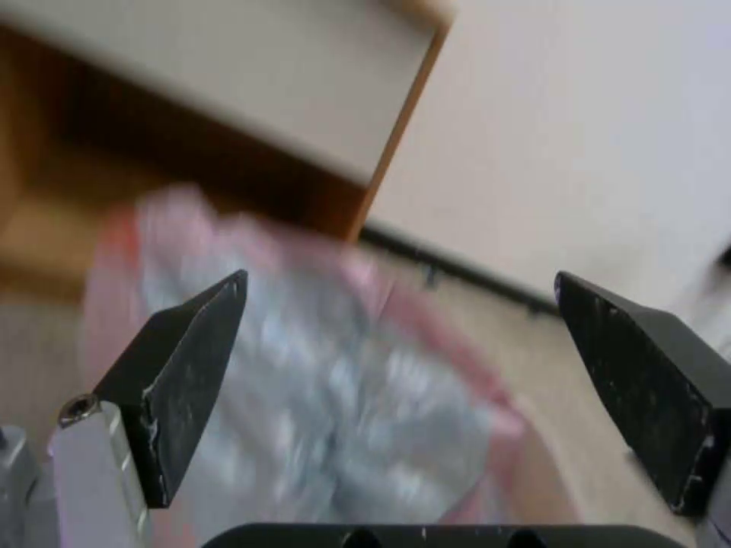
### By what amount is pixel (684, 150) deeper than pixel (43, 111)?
Approximately 51.8 cm.

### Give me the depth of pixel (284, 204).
Approximately 75.5 cm.

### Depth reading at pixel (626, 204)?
Approximately 105.4 cm.

